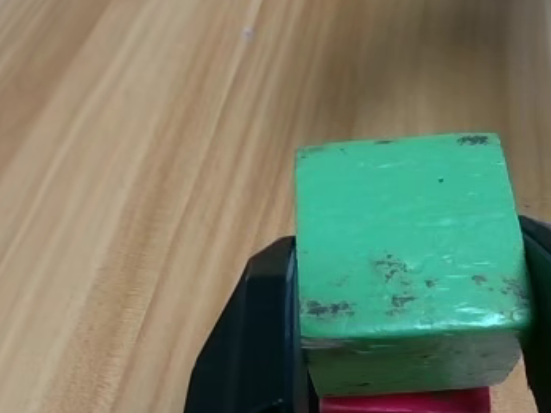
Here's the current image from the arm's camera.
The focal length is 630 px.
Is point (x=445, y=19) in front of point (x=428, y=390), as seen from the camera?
No
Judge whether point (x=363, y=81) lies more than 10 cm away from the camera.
Yes
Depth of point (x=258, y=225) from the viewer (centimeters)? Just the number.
22.6
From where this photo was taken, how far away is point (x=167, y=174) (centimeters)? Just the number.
24.4
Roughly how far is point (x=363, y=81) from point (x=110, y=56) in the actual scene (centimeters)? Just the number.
11.5
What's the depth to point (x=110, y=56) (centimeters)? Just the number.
28.9
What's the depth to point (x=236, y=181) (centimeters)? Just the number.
24.0
